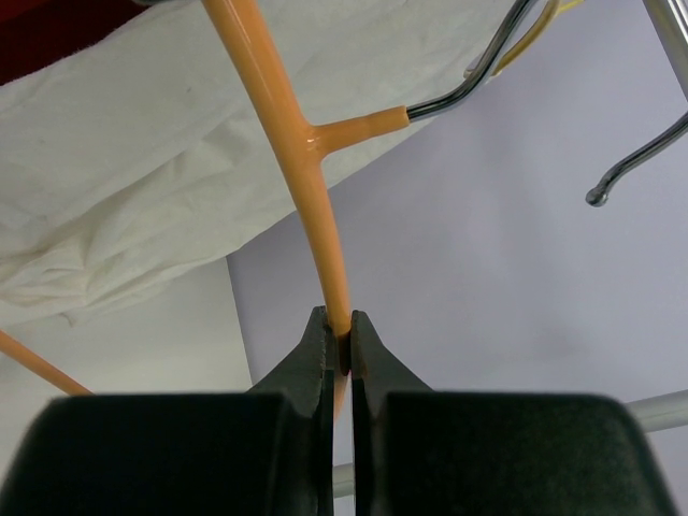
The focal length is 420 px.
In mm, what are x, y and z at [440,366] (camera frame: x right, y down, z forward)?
(116, 131, 533)

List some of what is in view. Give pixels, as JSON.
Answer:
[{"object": "orange hanger", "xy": [302, 161]}, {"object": "white t-shirt", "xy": [141, 161]}]

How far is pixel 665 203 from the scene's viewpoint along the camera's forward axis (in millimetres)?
459

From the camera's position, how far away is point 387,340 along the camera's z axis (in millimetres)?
560

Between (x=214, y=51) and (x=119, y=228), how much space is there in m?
0.210

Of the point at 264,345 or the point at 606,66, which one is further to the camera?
the point at 264,345

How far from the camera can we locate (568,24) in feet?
1.664

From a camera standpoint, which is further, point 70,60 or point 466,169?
point 466,169

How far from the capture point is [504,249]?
515mm

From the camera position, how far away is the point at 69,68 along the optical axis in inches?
5.84

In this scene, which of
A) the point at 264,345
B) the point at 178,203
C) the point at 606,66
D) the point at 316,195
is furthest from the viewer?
the point at 264,345

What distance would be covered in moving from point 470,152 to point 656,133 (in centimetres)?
20.2

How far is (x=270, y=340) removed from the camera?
0.623m

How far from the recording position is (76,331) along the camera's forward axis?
0.394 meters

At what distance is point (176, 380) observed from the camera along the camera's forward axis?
48.9 centimetres

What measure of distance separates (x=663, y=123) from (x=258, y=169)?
0.451m

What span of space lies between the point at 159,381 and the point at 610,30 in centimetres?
66.0

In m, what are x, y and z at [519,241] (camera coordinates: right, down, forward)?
(0.208, -0.026, 0.510)
